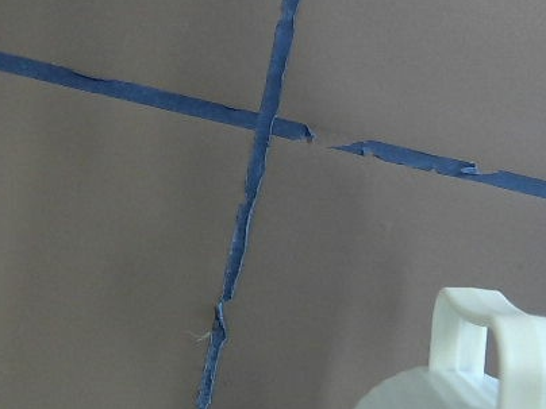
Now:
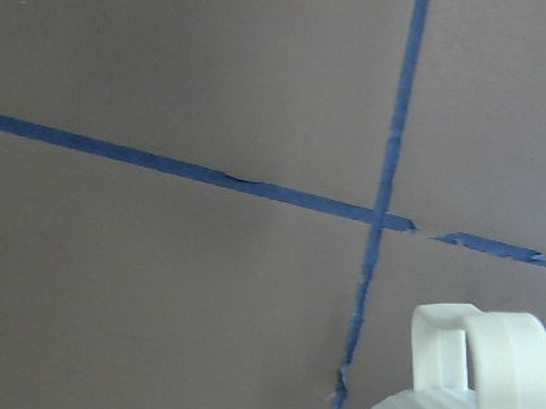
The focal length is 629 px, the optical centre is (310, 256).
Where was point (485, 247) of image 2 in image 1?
[402, 159]
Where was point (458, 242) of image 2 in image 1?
[367, 152]
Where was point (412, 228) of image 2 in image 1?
[309, 136]
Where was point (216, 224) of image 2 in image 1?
[63, 132]
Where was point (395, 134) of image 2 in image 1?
[286, 16]
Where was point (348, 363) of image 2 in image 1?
[226, 299]
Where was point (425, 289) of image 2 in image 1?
[323, 210]
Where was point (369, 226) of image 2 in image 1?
[253, 133]
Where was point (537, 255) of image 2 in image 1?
[469, 168]
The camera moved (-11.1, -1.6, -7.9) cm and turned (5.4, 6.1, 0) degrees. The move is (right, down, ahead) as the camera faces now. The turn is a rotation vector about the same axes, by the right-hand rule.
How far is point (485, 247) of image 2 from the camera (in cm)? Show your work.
In image 1: (402, 159)
Lens distortion: small
Corrected for the turn = (402, 159) rotated by (-5.4, -6.1, 0) degrees = (334, 220)
Disparity in x = 334 - 485 = -151 px
Pixels from centre = 334 - 310 = 24 px
Depth = (focal length · move right - pixels from centre · move ahead) / disparity = (629 · (-11.1) - 24 · (-7.9)) / (-151) = (-6981.9 - (-189.6)) / (-151) = -6792.3 / (-151) = 45.0 cm
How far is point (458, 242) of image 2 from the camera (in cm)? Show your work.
In image 1: (367, 152)
Lens distortion: small
Corrected for the turn = (367, 152) rotated by (-5.4, -6.1, 0) degrees = (300, 212)
Disparity in x = 300 - 458 = -158 px
Pixels from centre = 300 - 310 = -10 px
Depth = (focal length · move right - pixels from centre · move ahead) / disparity = (629 · (-11.1) - (-10) · (-7.9)) / (-158) = (-6981.9 - 79) / (-158) = -7060.9 / (-158) = 44.7 cm
